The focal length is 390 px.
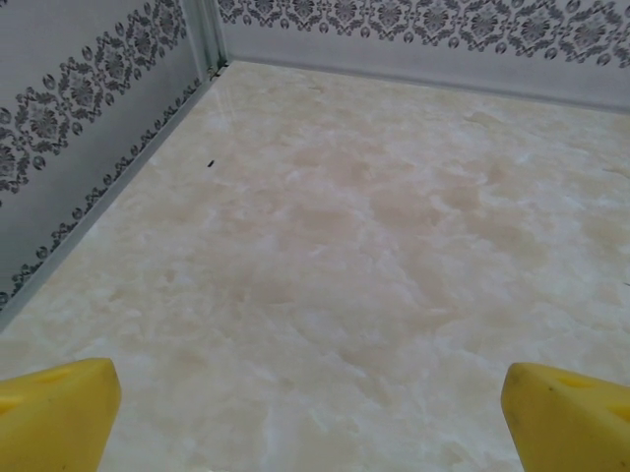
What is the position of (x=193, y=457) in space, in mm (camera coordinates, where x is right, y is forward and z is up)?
(-78, 260, -148)

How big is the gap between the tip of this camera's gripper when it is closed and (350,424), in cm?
20.1

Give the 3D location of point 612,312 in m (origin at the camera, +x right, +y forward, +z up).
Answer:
(0.247, 0.311, -0.059)

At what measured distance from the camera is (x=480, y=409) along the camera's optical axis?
0.271 metres

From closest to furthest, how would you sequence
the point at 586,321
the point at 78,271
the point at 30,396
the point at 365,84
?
the point at 30,396 < the point at 586,321 < the point at 78,271 < the point at 365,84

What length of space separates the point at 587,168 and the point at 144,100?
0.541 m

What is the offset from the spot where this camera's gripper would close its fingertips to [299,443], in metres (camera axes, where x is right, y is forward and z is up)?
(-0.007, 0.169, -0.106)

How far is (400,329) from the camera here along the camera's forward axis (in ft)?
1.014

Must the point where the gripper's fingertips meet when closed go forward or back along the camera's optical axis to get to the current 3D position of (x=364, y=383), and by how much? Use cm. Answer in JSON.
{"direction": "forward", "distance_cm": 19.2}

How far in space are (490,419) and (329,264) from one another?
171 mm

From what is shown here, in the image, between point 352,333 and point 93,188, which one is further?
point 93,188

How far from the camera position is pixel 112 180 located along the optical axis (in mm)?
488

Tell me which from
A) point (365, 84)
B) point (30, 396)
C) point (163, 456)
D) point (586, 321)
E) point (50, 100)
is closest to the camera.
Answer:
point (30, 396)

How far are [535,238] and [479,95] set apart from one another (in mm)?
235

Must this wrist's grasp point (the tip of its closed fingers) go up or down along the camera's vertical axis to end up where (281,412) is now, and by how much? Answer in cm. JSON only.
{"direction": "down", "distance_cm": 9.0}

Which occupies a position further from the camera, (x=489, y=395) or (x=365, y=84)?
(x=365, y=84)

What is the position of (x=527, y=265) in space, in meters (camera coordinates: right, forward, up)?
(0.194, 0.341, -0.024)

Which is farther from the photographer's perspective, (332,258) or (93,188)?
(93,188)

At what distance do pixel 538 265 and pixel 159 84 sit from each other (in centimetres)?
51.4

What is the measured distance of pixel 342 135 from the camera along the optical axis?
0.462 metres

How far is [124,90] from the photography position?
47.7 centimetres

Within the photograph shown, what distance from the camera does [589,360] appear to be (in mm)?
288

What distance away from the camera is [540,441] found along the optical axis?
80 millimetres

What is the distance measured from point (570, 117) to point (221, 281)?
1.492ft

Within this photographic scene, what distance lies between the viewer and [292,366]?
0.295 metres

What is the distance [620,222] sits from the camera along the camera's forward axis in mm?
366

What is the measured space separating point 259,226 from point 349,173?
0.117m
